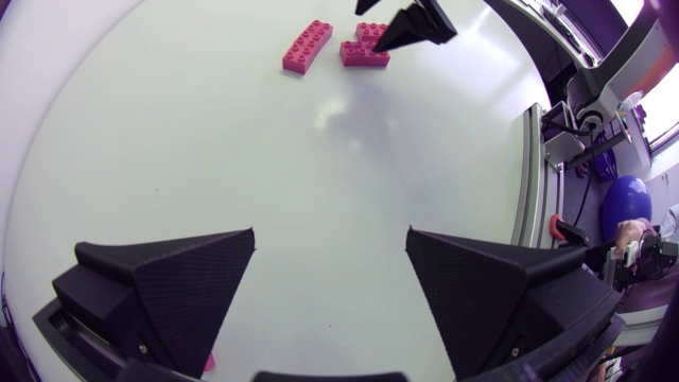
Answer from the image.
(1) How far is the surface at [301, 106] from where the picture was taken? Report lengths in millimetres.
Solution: Depth: 273 millimetres.
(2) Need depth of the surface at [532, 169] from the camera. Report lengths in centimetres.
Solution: 26.0 centimetres, roughly.
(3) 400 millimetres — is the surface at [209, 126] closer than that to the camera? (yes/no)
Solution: Yes
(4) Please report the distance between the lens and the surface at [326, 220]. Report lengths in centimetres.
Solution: The depth is 23.4 centimetres.
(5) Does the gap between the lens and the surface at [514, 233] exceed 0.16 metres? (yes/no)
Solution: Yes
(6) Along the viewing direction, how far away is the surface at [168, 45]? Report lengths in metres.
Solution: That's 0.295 metres.
